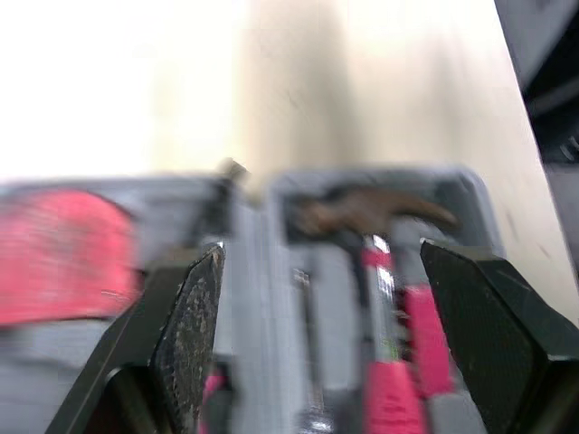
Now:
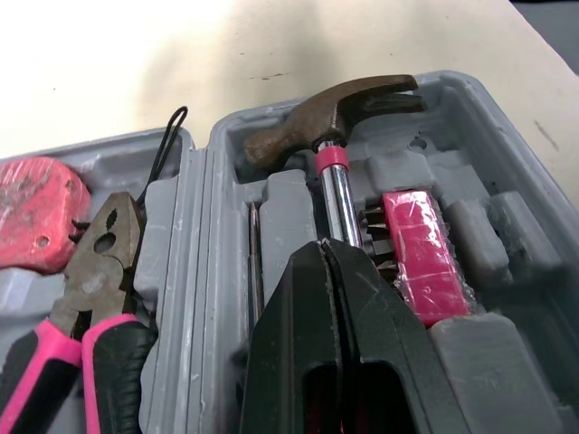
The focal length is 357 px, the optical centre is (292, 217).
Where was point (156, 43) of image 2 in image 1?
[200, 42]
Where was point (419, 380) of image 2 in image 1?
on the gripper
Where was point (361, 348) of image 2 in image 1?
on the gripper
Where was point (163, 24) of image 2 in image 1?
[203, 14]
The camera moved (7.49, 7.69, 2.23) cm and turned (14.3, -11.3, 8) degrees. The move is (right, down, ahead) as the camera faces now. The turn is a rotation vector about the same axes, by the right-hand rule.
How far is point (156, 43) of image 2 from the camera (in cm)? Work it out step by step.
Match in image 1: (200, 42)
Lens distortion: small
Corrected for the turn = (200, 42) rotated by (-14.3, 11.3, -8) degrees = (262, 154)
Disparity in y = 154 − 43 = 111 px
Pixels from centre = 154 − 217 = -63 px
Depth = (focal length × move down − pixels from centre × move ahead) / disparity = (357 × 7.69 − (-63) × 2.23) / 111 = (2745.33 − (-140.49)) / 111 = 2885.82 / 111 = 26.0 cm
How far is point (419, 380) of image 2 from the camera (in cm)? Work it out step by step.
Match in image 1: it moves with the camera, so can't triangulate
Depth by eye ≈ 5.4 cm
